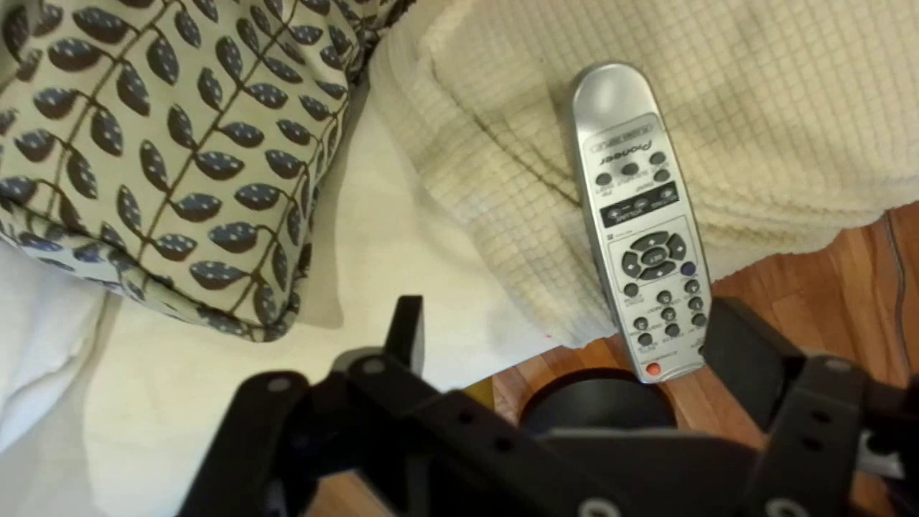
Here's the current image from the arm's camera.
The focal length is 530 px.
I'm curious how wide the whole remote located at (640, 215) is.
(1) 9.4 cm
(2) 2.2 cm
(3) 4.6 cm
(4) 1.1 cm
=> 3
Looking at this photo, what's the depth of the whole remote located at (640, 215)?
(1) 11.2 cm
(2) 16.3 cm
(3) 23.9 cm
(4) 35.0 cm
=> 3
